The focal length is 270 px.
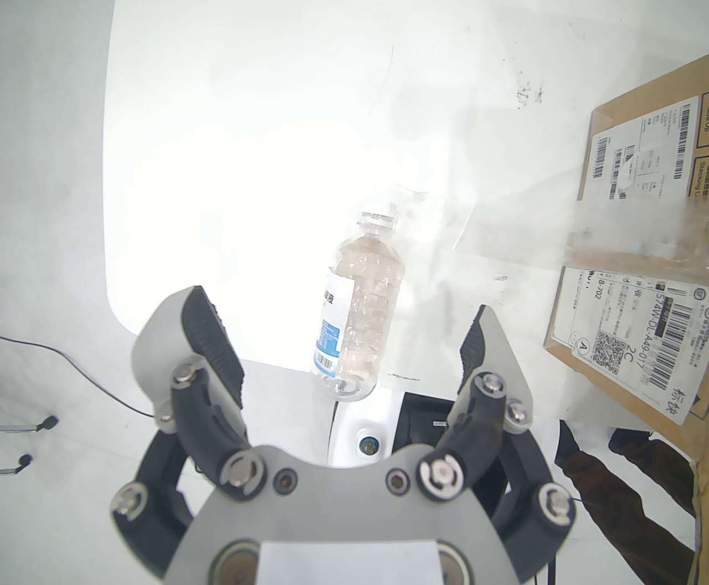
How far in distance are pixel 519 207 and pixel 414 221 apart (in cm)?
9.9

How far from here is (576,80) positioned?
214 mm

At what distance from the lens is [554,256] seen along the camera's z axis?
253mm

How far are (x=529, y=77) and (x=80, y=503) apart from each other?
227.7cm

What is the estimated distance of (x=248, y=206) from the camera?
0.267 metres

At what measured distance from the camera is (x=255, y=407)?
1034 millimetres

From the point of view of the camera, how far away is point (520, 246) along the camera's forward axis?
0.254 meters

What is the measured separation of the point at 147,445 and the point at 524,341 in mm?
1500

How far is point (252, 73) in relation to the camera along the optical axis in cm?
23.6

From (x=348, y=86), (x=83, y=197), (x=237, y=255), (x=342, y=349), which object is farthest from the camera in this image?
(x=83, y=197)

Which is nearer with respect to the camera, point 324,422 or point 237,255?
point 237,255

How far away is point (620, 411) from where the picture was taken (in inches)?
11.29

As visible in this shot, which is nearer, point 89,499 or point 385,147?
point 385,147

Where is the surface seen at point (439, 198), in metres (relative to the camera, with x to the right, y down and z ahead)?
(0.091, -0.091, 0.250)

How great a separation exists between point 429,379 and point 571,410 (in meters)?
0.173

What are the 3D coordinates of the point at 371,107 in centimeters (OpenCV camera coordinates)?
(2.5, -16.9, 23.5)

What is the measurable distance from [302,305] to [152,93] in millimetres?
261

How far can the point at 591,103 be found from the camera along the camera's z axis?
217mm

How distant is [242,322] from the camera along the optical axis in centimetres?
30.0

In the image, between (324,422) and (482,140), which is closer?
(482,140)

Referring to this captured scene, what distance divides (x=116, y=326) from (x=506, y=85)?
133.7 centimetres

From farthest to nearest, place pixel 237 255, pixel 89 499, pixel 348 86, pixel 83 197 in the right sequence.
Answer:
pixel 89 499 > pixel 83 197 > pixel 237 255 > pixel 348 86

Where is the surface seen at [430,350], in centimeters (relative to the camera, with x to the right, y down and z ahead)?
(9.4, 6.2, 28.8)
